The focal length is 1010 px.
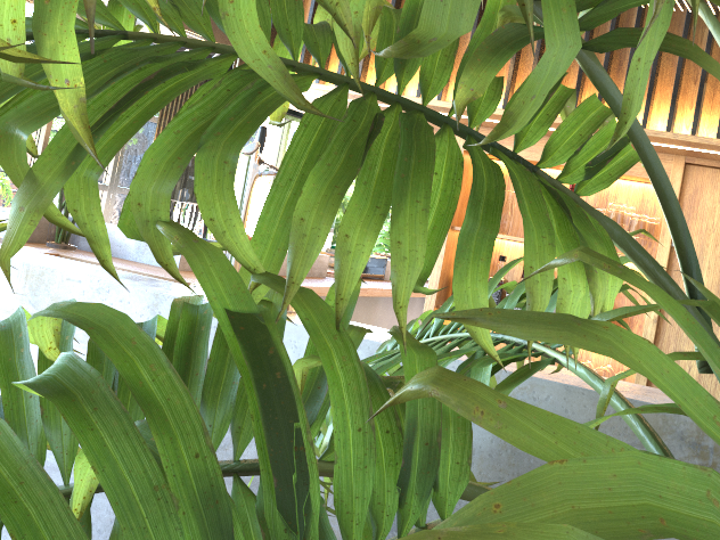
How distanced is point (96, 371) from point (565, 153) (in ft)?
2.12

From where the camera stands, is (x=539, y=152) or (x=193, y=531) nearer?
(x=193, y=531)

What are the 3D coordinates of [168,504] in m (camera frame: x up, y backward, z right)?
(-0.17, -0.79, -0.13)

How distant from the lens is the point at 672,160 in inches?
170

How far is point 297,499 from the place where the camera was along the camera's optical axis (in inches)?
33.4

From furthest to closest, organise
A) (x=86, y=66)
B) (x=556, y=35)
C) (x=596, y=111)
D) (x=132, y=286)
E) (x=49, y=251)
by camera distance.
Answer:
(x=49, y=251), (x=132, y=286), (x=596, y=111), (x=86, y=66), (x=556, y=35)

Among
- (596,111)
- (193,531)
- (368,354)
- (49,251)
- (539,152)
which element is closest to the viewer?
(193,531)

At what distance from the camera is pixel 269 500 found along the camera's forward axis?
835 millimetres

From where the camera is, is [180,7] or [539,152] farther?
[539,152]

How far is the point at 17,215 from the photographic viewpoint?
98 centimetres

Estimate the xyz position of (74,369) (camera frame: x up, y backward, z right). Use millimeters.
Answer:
(-71, -800, -204)

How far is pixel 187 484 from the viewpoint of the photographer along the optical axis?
0.81 meters

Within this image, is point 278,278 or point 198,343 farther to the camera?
point 198,343

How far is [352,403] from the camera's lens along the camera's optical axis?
0.91 m

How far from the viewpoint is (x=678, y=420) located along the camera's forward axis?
2.34 m

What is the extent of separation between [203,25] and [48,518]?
23.4 inches

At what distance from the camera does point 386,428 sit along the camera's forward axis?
0.94 meters

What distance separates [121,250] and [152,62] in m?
4.86

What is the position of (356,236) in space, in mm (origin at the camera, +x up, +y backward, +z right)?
(31, -937, -3)

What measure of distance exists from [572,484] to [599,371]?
426 centimetres

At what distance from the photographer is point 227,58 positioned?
44.2 inches

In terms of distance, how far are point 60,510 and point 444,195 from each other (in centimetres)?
48

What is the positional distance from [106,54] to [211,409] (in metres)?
0.44
